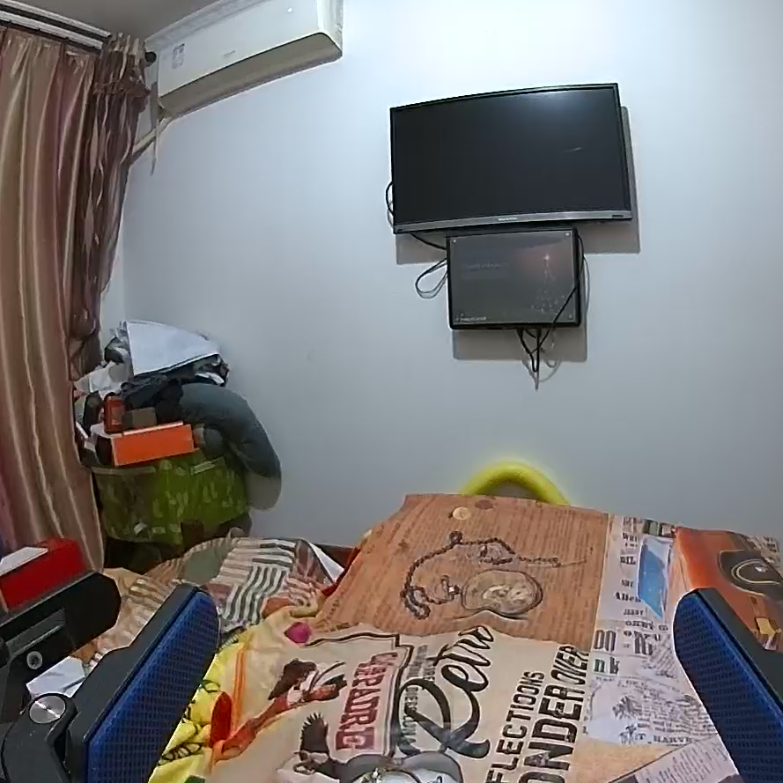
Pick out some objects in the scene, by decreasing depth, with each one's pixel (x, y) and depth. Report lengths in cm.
- striped curtain: [120, 86], 172.7 cm
- pile of clothes: [151, 373], 166.4 cm
- orange box: [143, 445], 155.3 cm
- small black monitor: [531, 279], 150.5 cm
- black wall-mounted television: [550, 154], 141.3 cm

